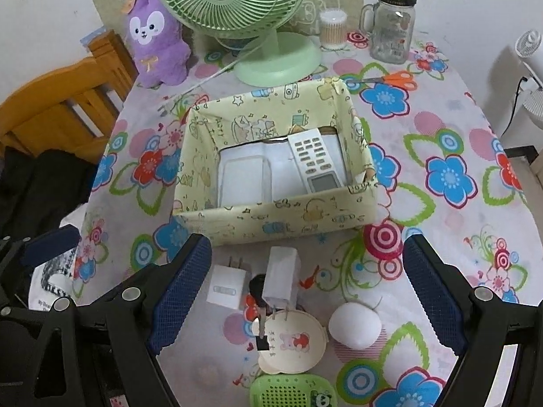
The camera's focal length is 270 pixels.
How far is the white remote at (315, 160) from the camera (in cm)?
33.2
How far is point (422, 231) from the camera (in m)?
0.301
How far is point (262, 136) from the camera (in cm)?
36.5
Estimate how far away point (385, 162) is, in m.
0.361
